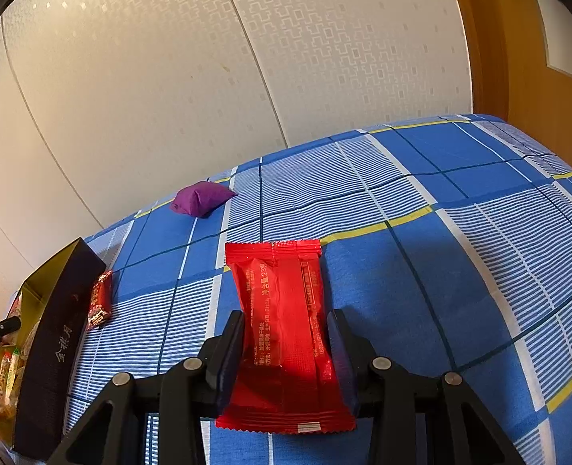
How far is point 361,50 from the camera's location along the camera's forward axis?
0.270 meters

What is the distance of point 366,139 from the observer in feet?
0.884

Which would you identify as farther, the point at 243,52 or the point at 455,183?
the point at 243,52

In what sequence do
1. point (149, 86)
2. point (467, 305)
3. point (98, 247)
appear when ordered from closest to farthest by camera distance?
point (467, 305)
point (149, 86)
point (98, 247)

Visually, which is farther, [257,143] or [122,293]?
[257,143]

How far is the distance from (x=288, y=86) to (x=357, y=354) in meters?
0.338

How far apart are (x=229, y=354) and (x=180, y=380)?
21 millimetres

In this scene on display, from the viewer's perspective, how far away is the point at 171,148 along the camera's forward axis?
33.5 cm

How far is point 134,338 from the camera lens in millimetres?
157

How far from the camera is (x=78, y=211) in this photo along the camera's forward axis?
0.366 meters

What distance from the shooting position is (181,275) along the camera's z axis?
19.4 cm

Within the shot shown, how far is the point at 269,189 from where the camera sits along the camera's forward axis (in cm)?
24.9

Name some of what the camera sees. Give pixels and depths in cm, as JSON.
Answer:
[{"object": "purple candy", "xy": [200, 199], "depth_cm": 24.0}, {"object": "blue checked cloth", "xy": [447, 273], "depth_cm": 12.2}, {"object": "small red candy", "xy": [100, 301], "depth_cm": 18.2}, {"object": "plain red packet", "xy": [284, 325], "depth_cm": 11.0}]

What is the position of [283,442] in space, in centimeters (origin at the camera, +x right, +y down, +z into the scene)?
(-0.1, 9.8, 8.4)

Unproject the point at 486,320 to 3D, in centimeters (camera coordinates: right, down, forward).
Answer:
(10.9, 4.5, 9.3)

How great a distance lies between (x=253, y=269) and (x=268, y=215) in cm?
8.5

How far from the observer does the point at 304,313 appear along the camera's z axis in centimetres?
11.5
